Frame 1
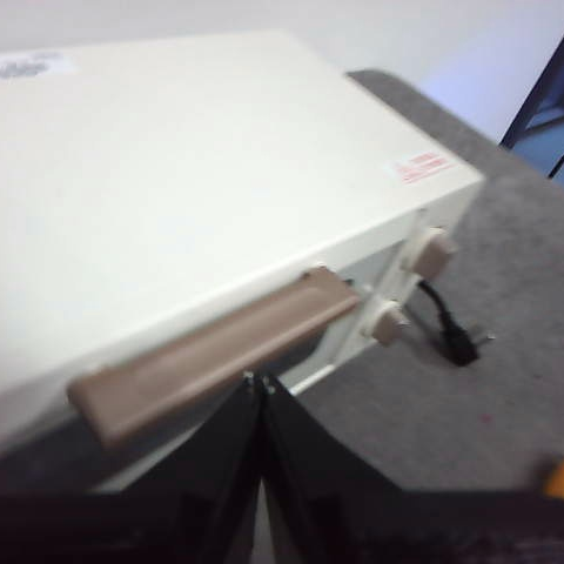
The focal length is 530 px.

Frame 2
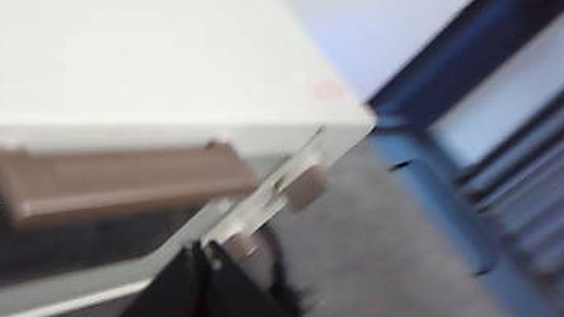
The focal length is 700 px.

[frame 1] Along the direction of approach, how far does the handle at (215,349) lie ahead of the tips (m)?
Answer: 0.089 meters more.
